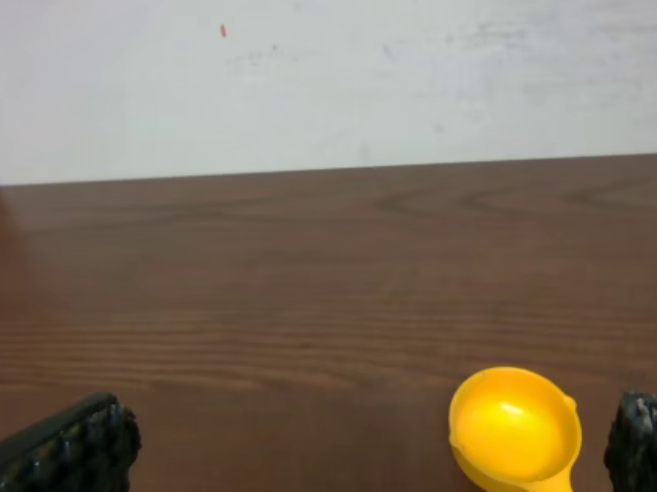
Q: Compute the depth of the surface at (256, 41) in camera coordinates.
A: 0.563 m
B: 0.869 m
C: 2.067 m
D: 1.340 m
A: A
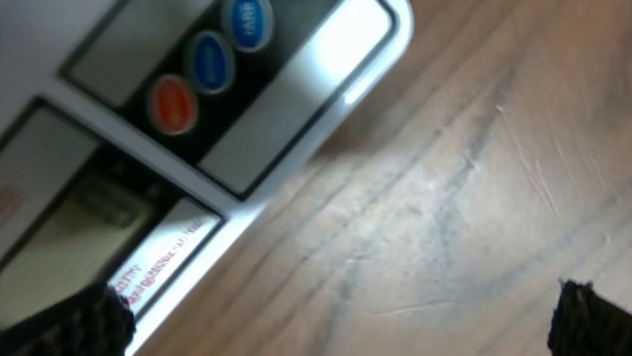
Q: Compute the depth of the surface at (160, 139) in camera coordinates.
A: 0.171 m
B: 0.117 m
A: B
